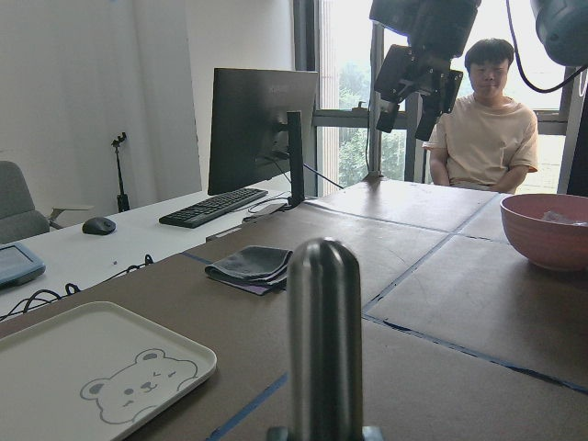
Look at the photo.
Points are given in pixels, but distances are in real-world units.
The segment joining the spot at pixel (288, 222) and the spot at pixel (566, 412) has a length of 68 cm.
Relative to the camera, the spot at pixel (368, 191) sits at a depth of 127 cm.
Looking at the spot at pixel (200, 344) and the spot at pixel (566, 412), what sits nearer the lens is the spot at pixel (566, 412).
